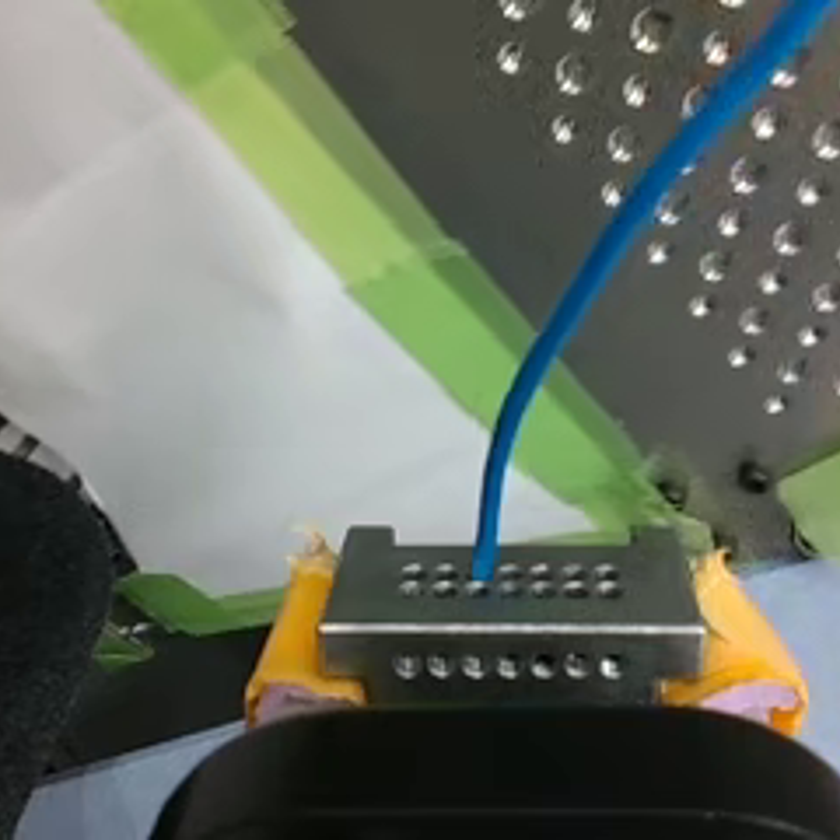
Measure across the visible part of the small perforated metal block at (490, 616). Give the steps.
Actual span ≈ 3.9 cm
Edges: (323, 616), (698, 616)
Apparent span = 698 - 323 = 375 px
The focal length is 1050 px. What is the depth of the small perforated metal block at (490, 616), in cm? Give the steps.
Distance = focal length · actual span / apparent span = 1050 · 3.9 / 375 = 10.9 cm
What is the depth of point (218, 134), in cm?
27.3
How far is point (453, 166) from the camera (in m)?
0.260
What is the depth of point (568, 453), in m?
0.339
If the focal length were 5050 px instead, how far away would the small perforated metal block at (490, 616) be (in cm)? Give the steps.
Distance = focal length · actual span / apparent span = 5050 · 3.9 / 375 = 52.5 cm
